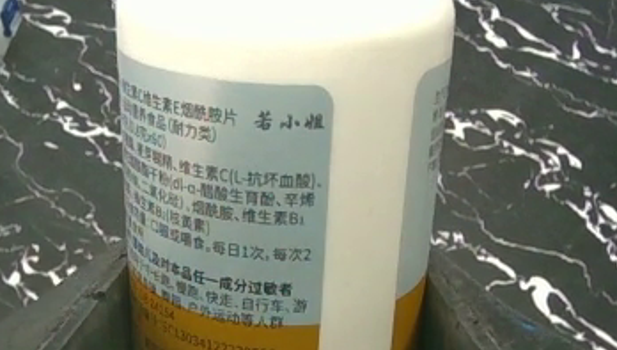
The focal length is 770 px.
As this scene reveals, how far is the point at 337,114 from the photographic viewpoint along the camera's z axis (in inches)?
3.78

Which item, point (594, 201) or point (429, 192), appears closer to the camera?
point (429, 192)

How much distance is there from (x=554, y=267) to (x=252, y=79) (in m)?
0.432

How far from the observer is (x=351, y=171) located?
0.328ft

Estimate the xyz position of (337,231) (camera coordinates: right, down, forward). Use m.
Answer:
(0.004, 0.008, 0.103)

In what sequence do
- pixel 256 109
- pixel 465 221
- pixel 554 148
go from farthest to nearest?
pixel 554 148
pixel 465 221
pixel 256 109

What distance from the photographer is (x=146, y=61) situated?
98 mm

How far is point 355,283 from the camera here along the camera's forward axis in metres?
0.107

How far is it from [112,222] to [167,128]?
15.79 inches

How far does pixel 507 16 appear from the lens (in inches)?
25.82

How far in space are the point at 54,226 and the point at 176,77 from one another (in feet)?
1.353

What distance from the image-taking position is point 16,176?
0.504 metres

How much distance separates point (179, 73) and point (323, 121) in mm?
19

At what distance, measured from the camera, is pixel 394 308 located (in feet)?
0.373

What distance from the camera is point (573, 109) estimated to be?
1.918 feet

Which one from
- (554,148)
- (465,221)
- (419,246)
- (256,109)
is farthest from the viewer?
(554,148)

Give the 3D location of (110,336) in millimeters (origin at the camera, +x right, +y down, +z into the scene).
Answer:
(-30, 25, 117)

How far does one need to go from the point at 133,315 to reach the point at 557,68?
0.552 meters

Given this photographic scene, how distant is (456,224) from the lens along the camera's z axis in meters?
0.505

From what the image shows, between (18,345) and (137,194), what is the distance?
0.027 m

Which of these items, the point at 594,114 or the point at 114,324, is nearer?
the point at 114,324

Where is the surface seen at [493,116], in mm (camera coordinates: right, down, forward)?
(137, -43, 574)
